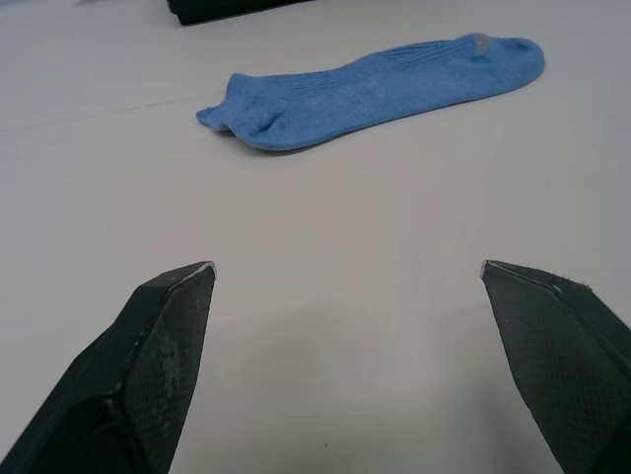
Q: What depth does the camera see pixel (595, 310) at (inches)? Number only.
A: 2.6
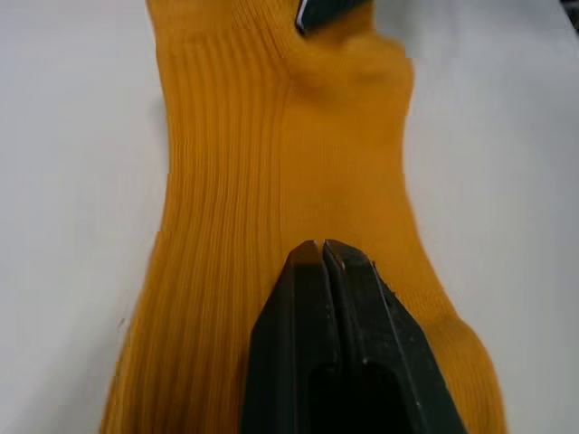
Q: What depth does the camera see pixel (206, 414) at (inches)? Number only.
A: 3.0
